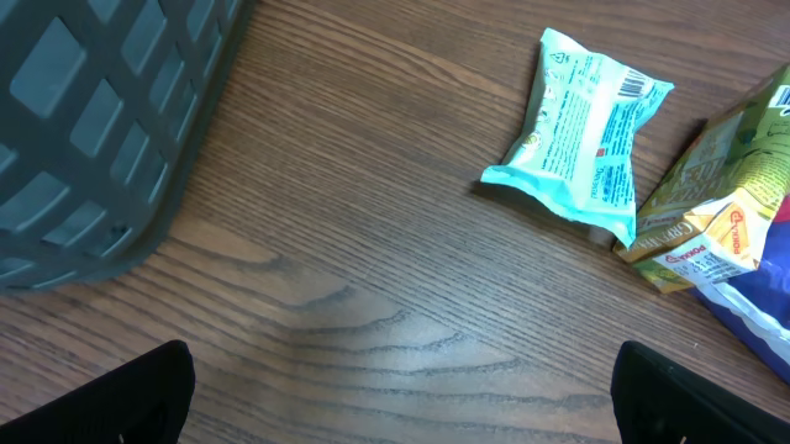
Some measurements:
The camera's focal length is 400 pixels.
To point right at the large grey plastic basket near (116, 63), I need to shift 8.5 centimetres left and 6.3 centimetres up.
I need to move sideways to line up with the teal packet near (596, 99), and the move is 11.8 centimetres right.
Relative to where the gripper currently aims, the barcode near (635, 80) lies 14.4 centimetres right and 4.4 centimetres up.
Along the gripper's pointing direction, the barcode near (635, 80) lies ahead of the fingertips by 18.3 centimetres.
